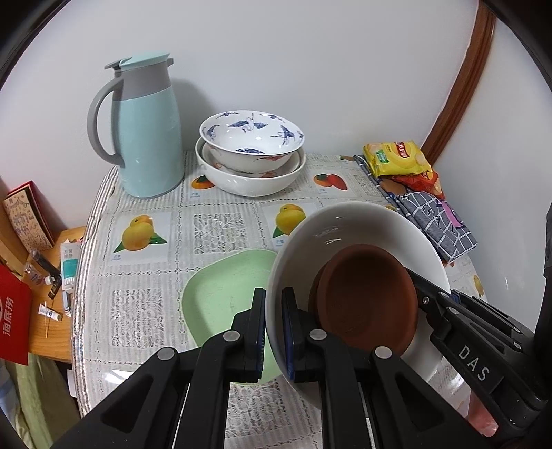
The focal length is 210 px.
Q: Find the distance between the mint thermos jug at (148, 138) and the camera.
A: The mint thermos jug at (148, 138) sits about 24.6cm away.
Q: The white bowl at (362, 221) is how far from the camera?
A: The camera is 13.1cm from the white bowl at (362, 221).
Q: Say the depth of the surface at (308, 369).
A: I'd say 6.5cm.
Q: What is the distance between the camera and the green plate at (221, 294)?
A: About 24.4cm.
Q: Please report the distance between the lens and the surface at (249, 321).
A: The camera is 8.7cm from the surface at (249, 321).
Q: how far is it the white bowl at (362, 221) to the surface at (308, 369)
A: Estimated: 10.0cm.
